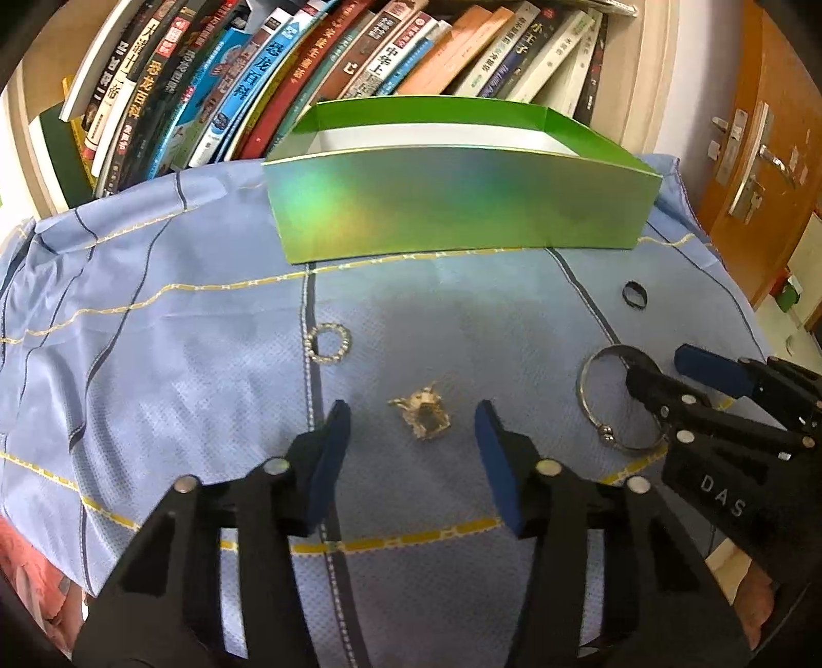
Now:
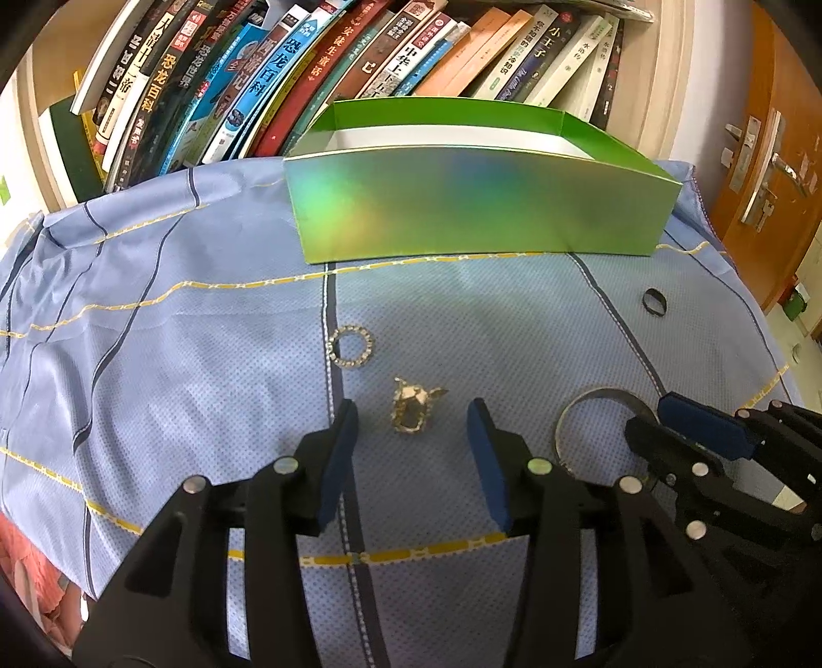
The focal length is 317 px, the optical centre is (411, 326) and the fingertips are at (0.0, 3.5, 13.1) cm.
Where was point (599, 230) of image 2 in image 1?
[580, 225]
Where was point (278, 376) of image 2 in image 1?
[259, 373]
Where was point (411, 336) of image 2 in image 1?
[388, 332]
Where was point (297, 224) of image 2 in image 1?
[278, 226]
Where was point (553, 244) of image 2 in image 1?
[532, 240]
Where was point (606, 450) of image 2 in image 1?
[588, 438]
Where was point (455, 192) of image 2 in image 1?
[439, 192]
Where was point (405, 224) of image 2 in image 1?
[387, 224]
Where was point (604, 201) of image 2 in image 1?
[586, 196]
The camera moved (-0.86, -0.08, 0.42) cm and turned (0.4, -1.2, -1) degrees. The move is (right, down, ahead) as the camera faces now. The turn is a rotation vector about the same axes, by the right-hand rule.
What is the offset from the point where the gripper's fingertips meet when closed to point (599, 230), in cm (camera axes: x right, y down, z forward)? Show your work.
Same point in image 1: (580, 225)
Lens distortion: too large to triangulate
Depth by eye ≈ 18.7 cm
Right of the camera ≈ 13.2 cm
Down from the camera ≈ -6.8 cm
Offset = (right, down, depth) - fingertips = (13.2, -6.8, 18.7) - (0.0, 3.5, 13.1) = (13.2, -10.3, 5.6) cm
Would closing now pinch that exact spot? no
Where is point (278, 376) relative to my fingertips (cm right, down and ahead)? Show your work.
Same point in image 1: (259, 373)
Lens distortion: too large to triangulate
Depth by eye ≈ 13.9 cm
Right of the camera ≈ -6.3 cm
Down from the camera ≈ 2.4 cm
Offset = (right, down, depth) - fingertips = (-6.3, 2.4, 13.9) - (0.0, 3.5, 13.1) = (-6.3, -1.1, 0.8) cm
Would closing now pinch that exact spot? no
